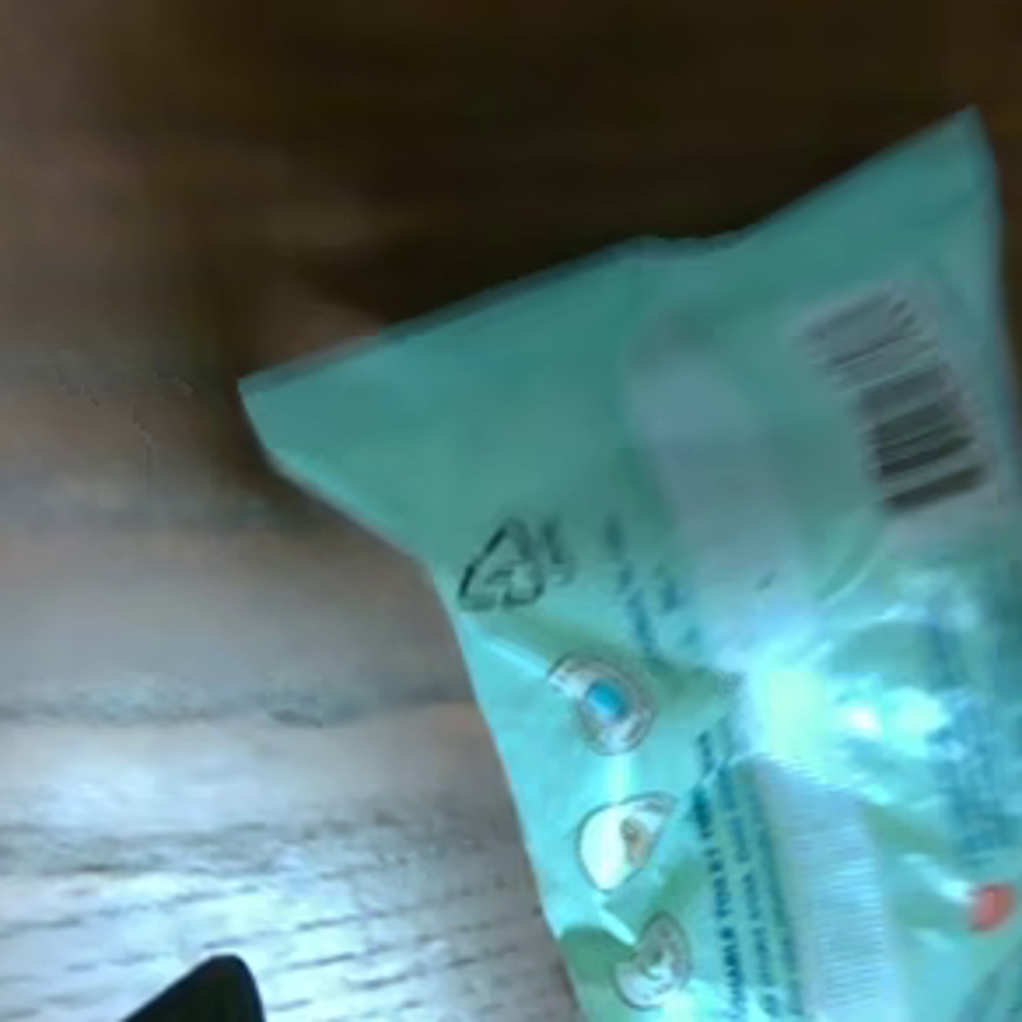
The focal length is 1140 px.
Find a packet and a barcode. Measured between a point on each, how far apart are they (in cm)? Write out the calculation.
Packet: pixel (677, 449), depth: about 11.7 cm
Barcode: pixel (873, 337), depth: about 12.3 cm
Offset across the image: about 2.5 cm
Depth offset = 12.3 - 11.7 = 0.6 cm
Distance = sqrt(offset across the image^2 + depth offset^2) = sqrt(2.5^2 + 0.6^2) = 2.6 cm
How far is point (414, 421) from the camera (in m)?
0.117
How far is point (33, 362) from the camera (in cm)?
12.1
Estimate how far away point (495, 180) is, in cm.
12.8
